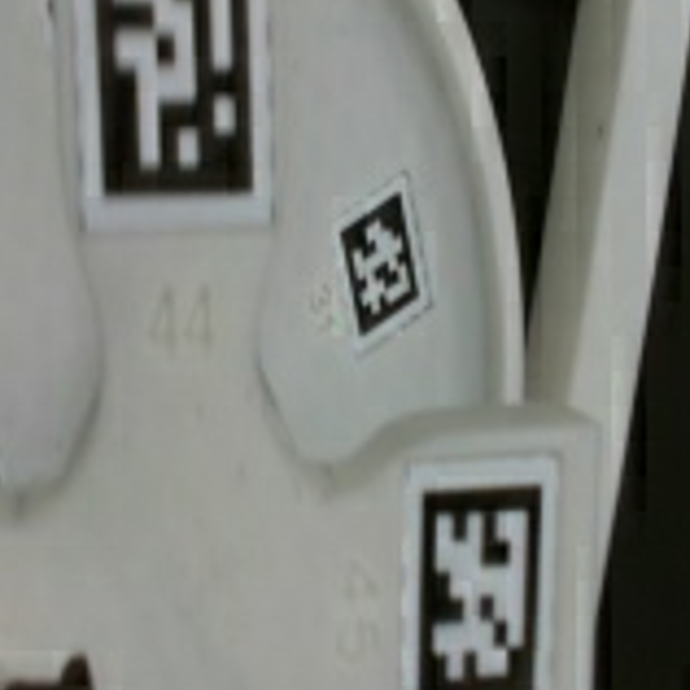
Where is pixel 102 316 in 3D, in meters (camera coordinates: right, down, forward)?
(-0.032, -0.002, 0.092)

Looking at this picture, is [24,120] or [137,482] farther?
[24,120]

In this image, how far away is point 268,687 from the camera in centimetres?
10.0

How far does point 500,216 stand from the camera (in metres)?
0.208

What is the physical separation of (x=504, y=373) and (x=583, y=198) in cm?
3.7

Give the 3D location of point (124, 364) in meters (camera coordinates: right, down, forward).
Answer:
(-0.030, 0.001, 0.093)

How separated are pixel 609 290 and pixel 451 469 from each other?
11.5cm

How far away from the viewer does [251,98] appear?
9.5 cm

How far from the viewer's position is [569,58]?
225mm

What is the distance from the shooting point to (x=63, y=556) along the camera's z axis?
93 millimetres

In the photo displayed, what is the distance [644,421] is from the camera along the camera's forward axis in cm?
24.2

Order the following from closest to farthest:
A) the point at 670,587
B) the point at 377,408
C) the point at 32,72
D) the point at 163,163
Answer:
the point at 163,163 < the point at 32,72 < the point at 377,408 < the point at 670,587

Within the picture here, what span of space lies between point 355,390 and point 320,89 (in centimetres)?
5.3

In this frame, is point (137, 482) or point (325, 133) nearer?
point (137, 482)

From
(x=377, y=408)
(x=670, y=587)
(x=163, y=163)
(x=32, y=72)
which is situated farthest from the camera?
(x=670, y=587)

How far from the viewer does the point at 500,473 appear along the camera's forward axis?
0.107 metres

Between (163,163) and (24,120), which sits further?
(24,120)

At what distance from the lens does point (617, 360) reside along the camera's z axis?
0.666ft

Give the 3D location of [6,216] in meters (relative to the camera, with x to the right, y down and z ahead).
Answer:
(-0.092, -0.020, 0.188)

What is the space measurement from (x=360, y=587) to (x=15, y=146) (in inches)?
5.31

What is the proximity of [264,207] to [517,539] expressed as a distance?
4.9 centimetres

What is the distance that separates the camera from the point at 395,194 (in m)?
0.213
